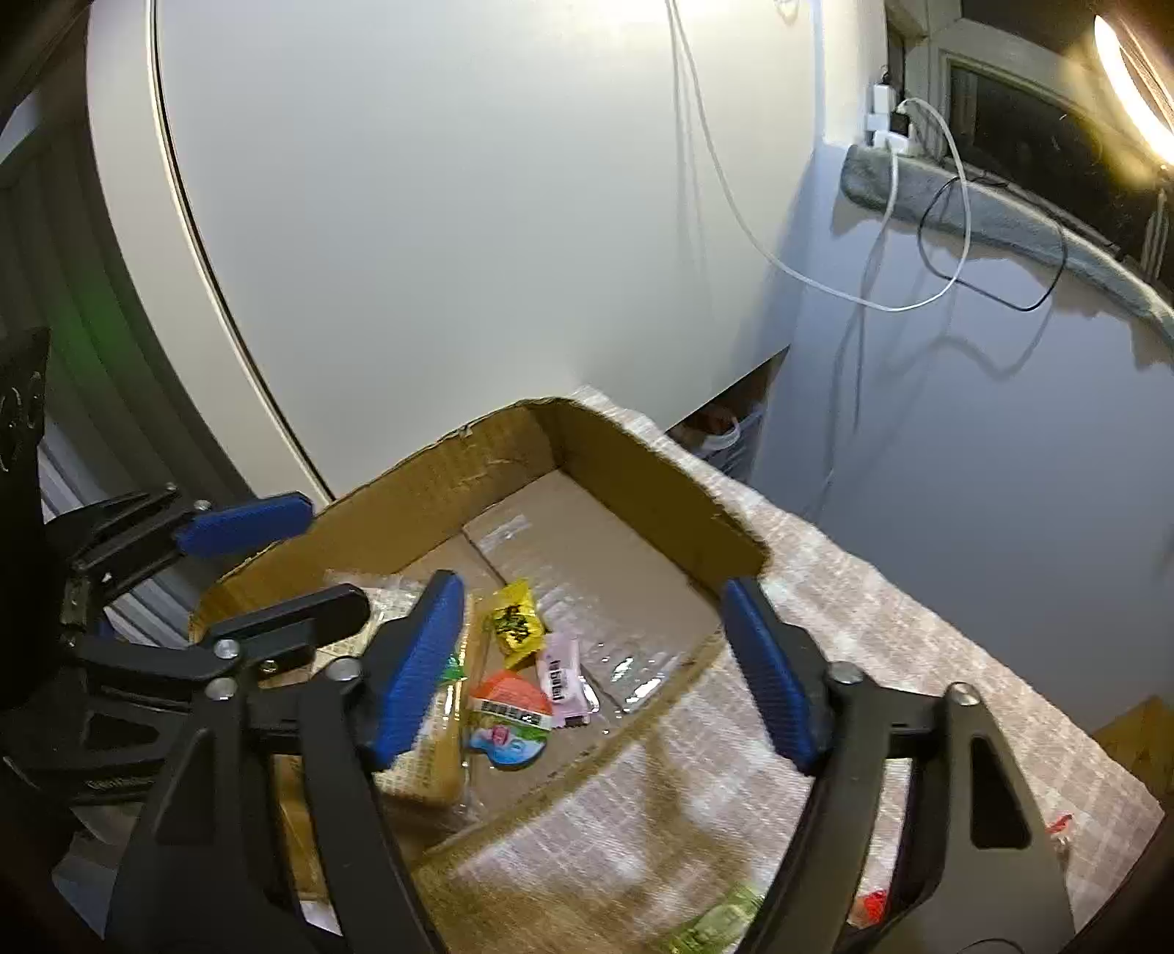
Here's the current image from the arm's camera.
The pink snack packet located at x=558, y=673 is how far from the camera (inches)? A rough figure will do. Close to 8 inches.
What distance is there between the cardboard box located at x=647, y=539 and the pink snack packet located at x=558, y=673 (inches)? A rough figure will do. 4 inches or so.
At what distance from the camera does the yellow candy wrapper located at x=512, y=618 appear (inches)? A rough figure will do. Depth: 9 inches.
